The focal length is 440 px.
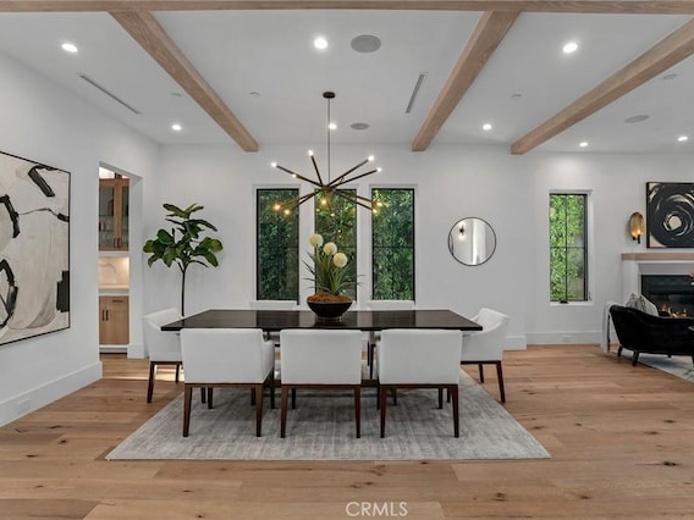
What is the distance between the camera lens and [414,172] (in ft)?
20.6

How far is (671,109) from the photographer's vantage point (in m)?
4.80

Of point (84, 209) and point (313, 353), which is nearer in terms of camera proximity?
point (313, 353)

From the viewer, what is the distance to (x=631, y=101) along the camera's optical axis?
15.0ft

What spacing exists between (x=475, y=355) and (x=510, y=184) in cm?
338

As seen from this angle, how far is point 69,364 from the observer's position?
164 inches

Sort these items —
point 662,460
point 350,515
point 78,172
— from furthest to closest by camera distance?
point 78,172, point 662,460, point 350,515

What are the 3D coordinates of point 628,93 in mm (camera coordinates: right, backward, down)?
(2699, -4250, -1599)

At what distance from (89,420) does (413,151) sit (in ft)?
16.3

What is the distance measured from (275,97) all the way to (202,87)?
77cm

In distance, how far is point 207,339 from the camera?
307 cm

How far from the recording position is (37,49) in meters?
3.35

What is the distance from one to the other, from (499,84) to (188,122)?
136 inches

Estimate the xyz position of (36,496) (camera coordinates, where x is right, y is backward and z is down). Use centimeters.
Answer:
(-168, -235, 128)

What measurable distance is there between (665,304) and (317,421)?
594 cm

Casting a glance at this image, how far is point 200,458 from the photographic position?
2.81 meters

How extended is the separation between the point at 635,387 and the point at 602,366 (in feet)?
2.80

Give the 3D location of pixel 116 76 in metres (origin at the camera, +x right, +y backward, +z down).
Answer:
(-2.03, -3.85, -1.62)

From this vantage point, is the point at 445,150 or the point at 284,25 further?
the point at 445,150

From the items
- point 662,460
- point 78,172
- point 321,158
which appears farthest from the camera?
point 321,158

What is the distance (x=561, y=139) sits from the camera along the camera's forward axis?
5932 millimetres

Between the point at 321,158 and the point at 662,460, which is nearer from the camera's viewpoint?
the point at 662,460

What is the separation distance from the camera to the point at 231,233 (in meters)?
6.22
